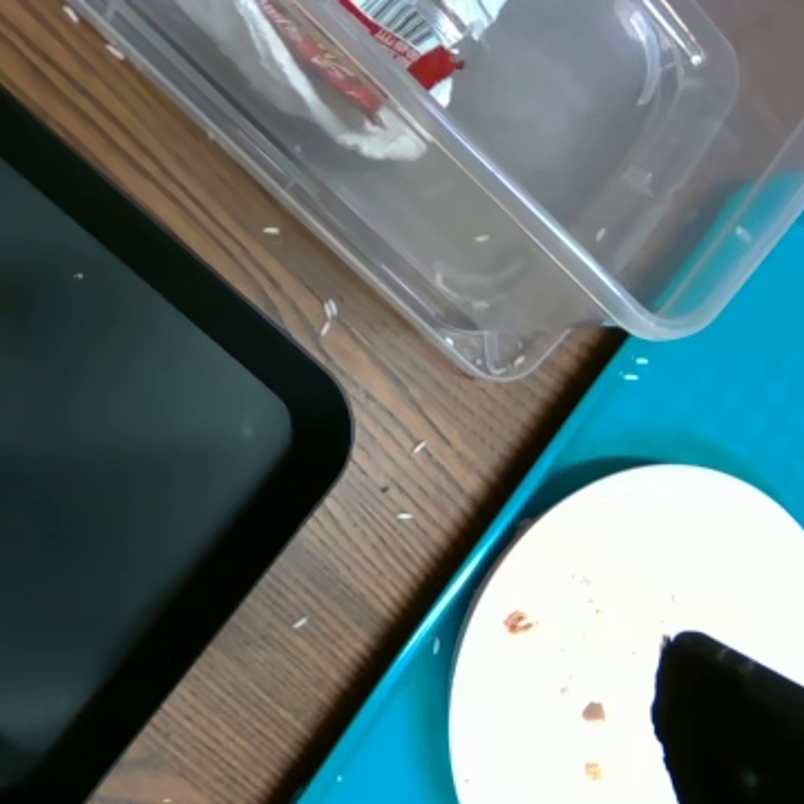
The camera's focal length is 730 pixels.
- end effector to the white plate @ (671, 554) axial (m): 0.17
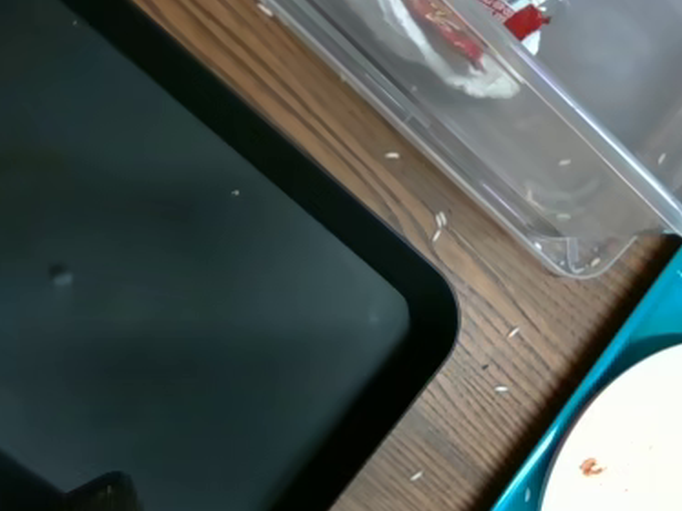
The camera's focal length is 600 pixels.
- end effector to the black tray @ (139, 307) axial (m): 0.14
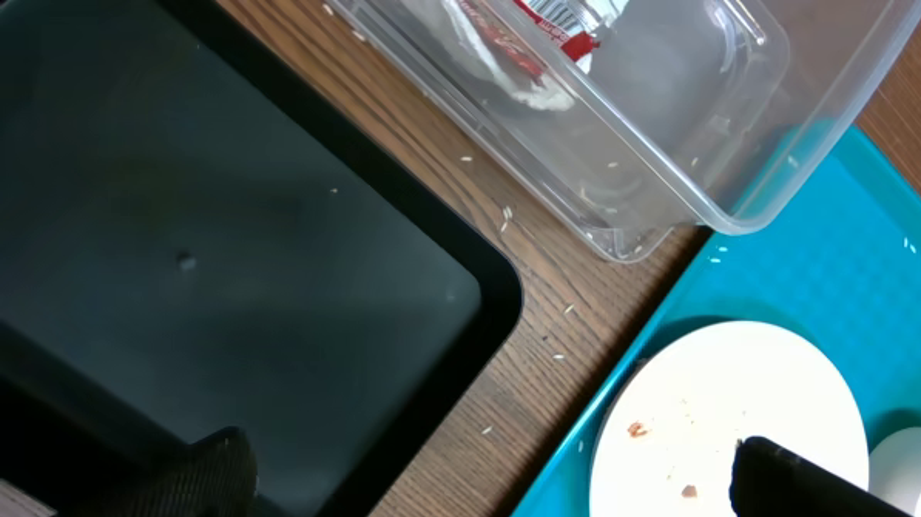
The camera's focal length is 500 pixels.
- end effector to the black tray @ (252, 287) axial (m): 0.14
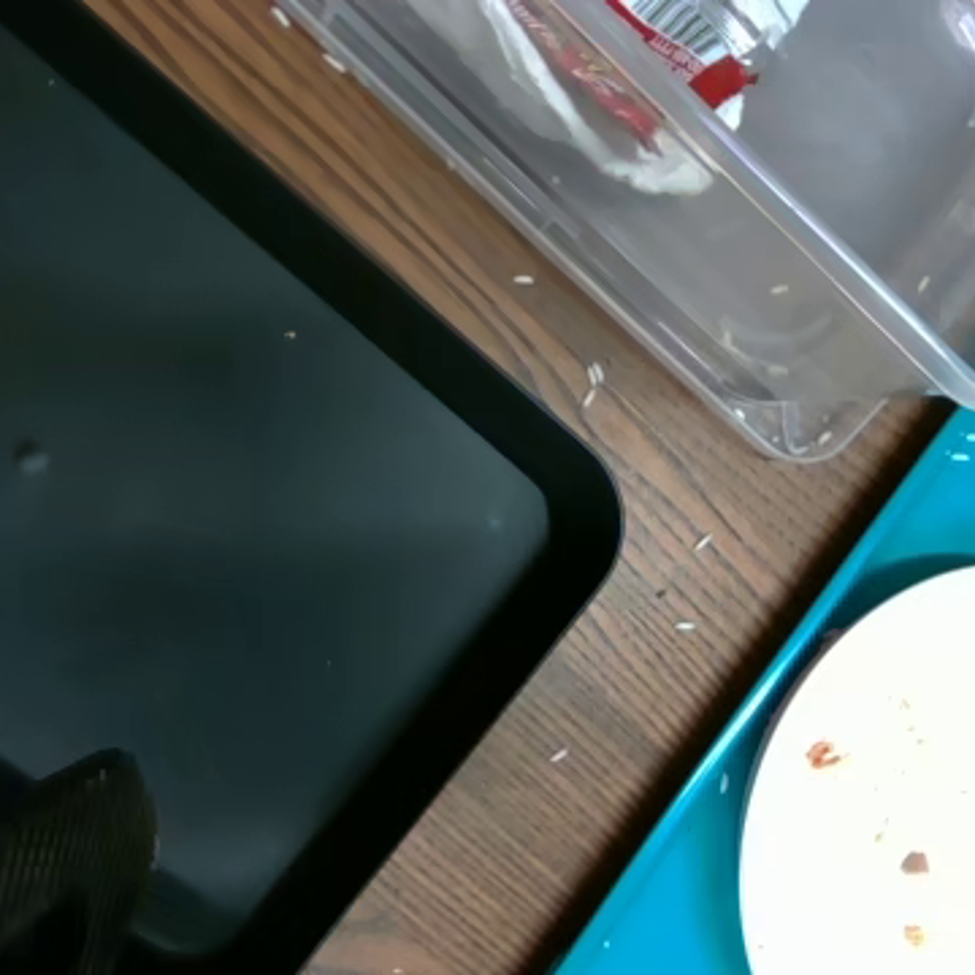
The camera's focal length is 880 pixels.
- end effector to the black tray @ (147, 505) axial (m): 0.14
